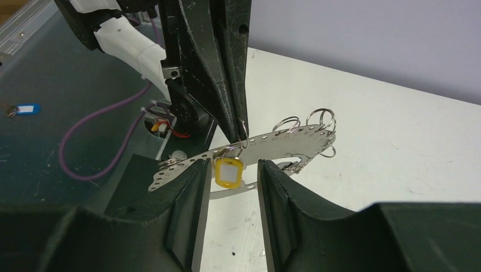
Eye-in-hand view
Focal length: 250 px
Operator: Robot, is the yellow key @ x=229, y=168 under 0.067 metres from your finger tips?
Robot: yes
